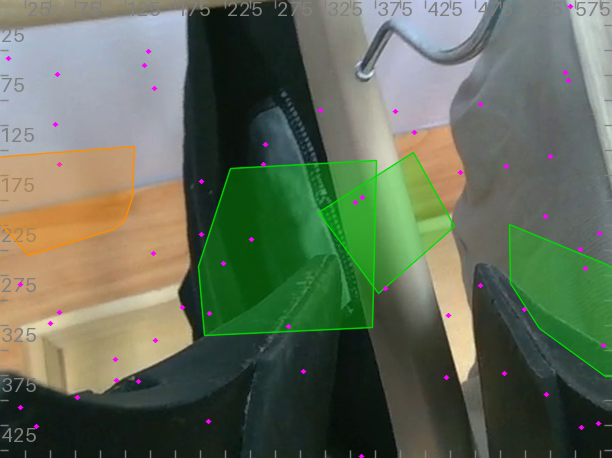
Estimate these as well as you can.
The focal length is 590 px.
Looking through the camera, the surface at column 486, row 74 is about 27 centimeters away.
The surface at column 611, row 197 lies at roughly 21 centimeters from the camera.
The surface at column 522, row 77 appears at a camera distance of 25 centimeters.
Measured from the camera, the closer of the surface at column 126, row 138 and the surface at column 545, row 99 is the surface at column 545, row 99.
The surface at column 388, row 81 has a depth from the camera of 64 centimeters.
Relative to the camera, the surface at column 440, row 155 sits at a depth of 73 centimeters.
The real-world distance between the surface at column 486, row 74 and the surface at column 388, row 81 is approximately 37 centimeters.
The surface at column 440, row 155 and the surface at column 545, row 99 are 50 centimeters apart.
